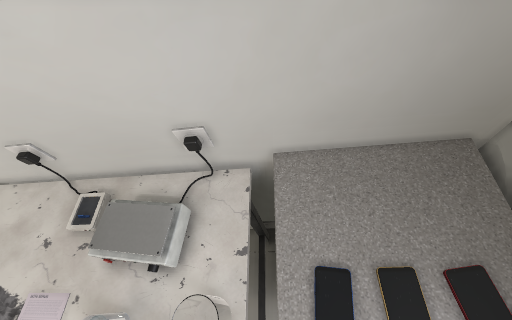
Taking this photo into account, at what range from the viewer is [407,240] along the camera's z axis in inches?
19.39

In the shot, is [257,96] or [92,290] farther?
[92,290]

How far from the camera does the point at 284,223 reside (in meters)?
0.55

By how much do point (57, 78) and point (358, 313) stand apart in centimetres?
73.1

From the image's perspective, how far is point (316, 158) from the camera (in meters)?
0.63

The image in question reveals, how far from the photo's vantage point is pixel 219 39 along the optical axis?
0.37 metres

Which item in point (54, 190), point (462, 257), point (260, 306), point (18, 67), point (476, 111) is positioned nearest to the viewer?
point (18, 67)

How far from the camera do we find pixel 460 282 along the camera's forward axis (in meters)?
0.44

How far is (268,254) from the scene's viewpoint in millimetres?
1278

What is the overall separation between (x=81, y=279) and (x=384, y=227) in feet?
2.54

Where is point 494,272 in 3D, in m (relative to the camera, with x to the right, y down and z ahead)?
(0.452, 0.213, 0.441)

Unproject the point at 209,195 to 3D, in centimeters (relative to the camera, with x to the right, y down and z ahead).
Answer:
(-13.6, 10.4, 68.0)

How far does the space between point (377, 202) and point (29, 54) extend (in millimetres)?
744

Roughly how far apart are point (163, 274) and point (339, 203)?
0.47m

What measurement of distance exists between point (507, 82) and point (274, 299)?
3.868ft

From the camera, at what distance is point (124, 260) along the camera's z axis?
564 millimetres

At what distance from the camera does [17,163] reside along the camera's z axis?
0.74 meters

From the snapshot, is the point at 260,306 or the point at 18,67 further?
the point at 260,306

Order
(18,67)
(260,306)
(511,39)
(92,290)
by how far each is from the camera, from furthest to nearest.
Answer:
(260,306), (92,290), (18,67), (511,39)

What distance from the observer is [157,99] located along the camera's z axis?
19.31 inches

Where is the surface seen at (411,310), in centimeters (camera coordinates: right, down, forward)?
(28.6, 27.6, 42.7)

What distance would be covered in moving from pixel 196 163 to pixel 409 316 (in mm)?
619

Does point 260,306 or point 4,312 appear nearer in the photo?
point 4,312
